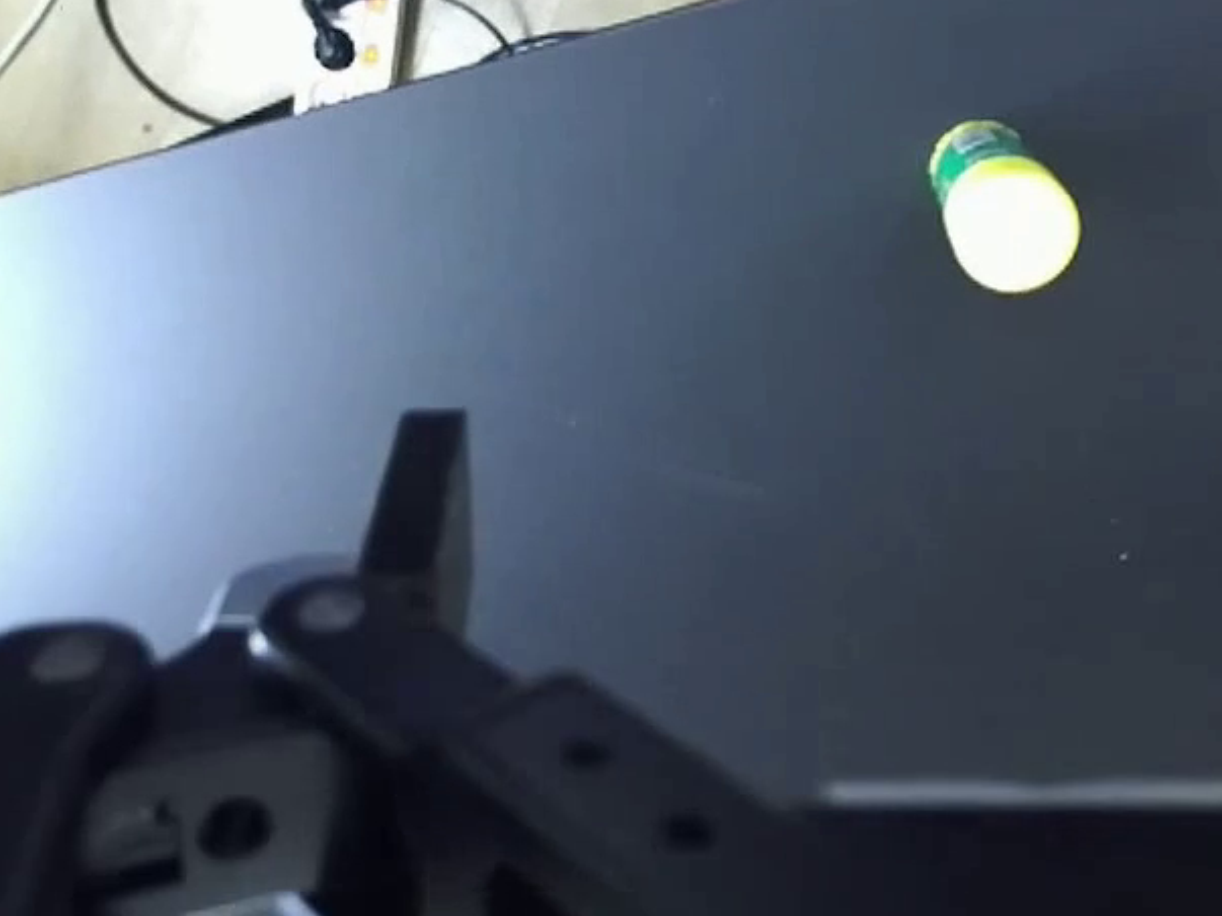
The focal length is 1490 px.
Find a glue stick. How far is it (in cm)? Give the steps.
Location: (1004, 209)
Opposite edges: (950, 250), (1046, 166)
Size in pixels = √((1046 − 950)² + (250 − 166)²) = 128 px
Real size ≈ 3.1 cm
Distance = focal length × real size ÷ size in pixels = 1490 × 3.1 ÷ 128 = 36.1 cm
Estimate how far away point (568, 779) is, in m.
0.089
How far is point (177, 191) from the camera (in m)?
0.532
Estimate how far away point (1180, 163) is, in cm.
47.3
